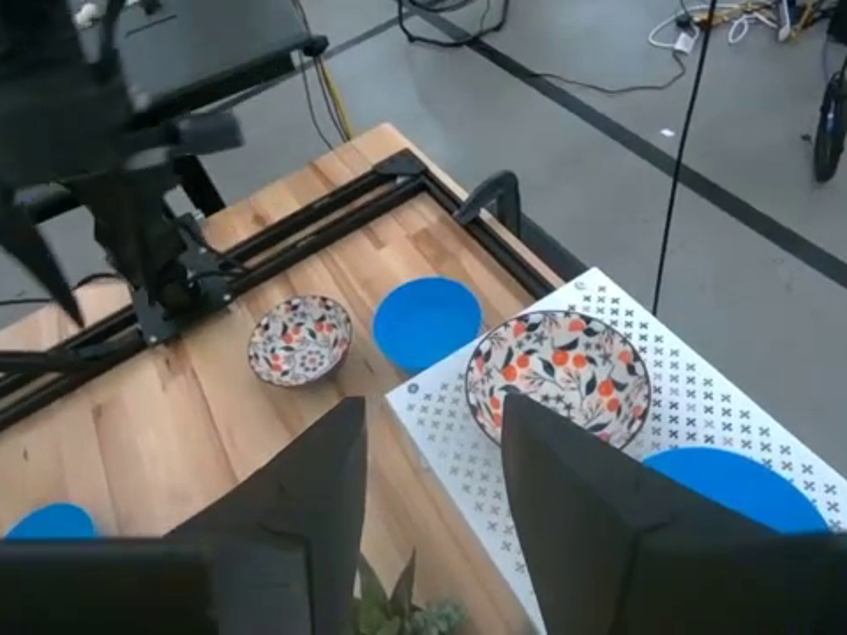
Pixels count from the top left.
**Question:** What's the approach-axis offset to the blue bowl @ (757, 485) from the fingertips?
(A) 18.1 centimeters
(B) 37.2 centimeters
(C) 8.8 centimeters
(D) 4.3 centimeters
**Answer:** A

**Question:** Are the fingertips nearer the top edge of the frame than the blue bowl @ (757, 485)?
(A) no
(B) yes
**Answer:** B

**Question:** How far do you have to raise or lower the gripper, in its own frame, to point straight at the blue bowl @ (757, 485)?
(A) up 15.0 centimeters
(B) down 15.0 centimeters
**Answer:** B

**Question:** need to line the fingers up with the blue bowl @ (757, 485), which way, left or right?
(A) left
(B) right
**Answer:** B

